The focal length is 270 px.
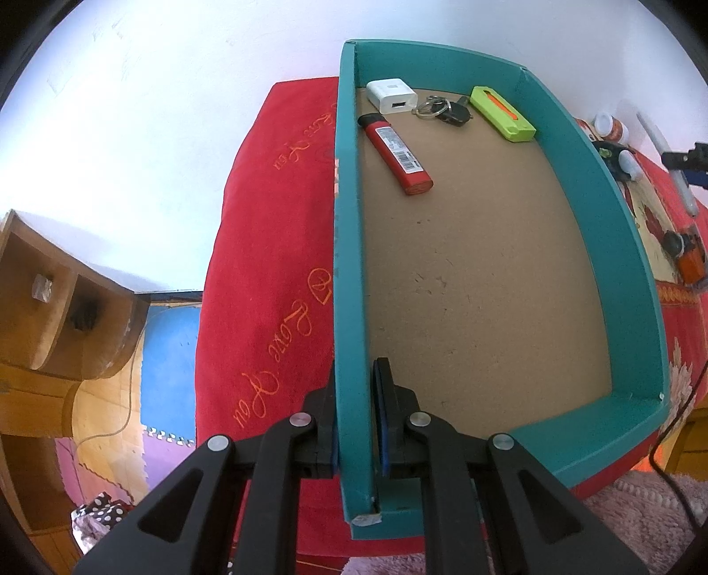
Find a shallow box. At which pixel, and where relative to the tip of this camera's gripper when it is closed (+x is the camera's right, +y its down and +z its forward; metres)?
[349, 283], offset (-0.002, -0.039, -0.038)

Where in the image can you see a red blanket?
(266,247)

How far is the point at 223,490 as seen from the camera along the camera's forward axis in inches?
1.95

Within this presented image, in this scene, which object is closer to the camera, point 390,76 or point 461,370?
point 461,370

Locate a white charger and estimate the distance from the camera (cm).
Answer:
(391, 95), 18.5 cm

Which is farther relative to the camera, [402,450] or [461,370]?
[461,370]

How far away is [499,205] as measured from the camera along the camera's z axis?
174 millimetres

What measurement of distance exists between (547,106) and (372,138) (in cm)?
19.0

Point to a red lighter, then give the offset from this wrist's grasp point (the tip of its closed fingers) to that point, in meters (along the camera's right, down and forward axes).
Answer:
(395, 154), offset (0.029, -0.135, 0.042)

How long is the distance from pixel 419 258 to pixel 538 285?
0.09 meters

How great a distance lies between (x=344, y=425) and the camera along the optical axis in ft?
0.25

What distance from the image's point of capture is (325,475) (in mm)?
66

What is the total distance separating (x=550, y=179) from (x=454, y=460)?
25.1 cm

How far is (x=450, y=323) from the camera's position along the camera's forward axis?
5.86 inches

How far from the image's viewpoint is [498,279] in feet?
0.51

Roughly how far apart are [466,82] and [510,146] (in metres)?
0.09

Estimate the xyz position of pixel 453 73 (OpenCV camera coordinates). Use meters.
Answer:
(0.102, -0.234, 0.199)

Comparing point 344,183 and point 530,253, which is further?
point 530,253

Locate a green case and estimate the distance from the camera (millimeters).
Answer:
(502, 114), 192 millimeters

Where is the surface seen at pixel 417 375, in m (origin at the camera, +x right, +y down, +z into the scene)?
(0.033, 0.042, 0.139)

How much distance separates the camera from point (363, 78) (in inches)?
8.24

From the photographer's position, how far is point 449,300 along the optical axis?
0.15 m
